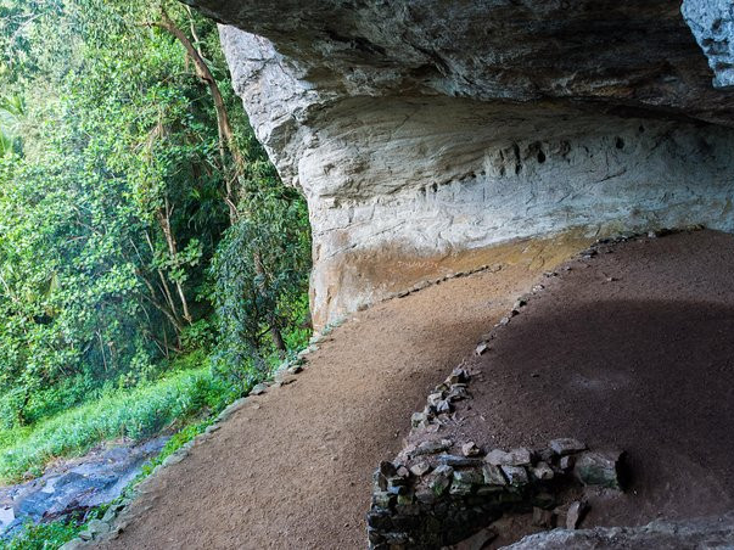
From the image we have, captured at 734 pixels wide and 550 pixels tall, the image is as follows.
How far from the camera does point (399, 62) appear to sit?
20.5 feet

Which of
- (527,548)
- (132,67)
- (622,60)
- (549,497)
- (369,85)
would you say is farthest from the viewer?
(132,67)

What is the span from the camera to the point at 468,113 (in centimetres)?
859

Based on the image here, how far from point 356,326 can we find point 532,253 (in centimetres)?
276

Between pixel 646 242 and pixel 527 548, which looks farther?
pixel 646 242

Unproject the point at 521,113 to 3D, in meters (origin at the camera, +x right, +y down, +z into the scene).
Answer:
(2.08, -2.17, 8.36)

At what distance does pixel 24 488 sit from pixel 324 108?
8005 mm

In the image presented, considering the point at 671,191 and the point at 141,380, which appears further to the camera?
the point at 141,380

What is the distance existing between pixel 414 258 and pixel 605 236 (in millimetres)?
2900

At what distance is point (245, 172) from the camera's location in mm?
12701

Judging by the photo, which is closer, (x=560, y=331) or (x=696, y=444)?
(x=696, y=444)

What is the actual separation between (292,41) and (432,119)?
3326mm

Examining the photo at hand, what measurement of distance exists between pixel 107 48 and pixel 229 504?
33.6ft

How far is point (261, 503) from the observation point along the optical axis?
4636 millimetres

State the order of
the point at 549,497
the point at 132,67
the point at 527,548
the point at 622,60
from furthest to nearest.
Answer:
the point at 132,67 → the point at 622,60 → the point at 549,497 → the point at 527,548

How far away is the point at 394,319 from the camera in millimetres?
7946

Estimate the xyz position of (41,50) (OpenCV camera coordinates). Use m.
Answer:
(-6.26, -4.33, 11.99)

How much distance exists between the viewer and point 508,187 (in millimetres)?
9408

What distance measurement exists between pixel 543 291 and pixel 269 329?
4.35m

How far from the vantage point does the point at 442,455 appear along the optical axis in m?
3.69

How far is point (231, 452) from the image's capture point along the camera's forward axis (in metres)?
5.58

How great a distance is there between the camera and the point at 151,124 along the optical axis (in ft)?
43.4

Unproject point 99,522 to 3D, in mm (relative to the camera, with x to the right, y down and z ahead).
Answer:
(-2167, 2005, 5037)
